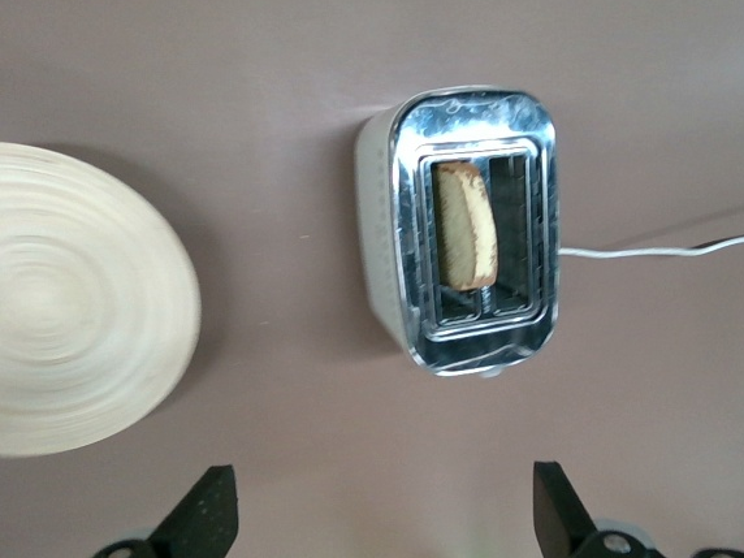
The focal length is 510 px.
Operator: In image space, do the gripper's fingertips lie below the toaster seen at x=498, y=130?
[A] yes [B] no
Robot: A
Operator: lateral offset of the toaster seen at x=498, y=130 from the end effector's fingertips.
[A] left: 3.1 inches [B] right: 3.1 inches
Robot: B
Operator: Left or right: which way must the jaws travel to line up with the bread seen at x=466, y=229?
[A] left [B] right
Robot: B
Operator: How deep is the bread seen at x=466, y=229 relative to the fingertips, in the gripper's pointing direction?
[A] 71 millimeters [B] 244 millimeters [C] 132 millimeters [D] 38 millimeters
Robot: B
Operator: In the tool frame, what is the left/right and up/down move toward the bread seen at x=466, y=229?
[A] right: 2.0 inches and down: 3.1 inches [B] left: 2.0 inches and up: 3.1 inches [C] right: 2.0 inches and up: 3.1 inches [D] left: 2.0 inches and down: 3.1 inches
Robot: C
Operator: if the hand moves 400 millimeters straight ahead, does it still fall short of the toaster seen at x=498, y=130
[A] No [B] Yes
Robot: A
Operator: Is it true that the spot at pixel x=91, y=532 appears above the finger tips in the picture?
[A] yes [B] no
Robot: B
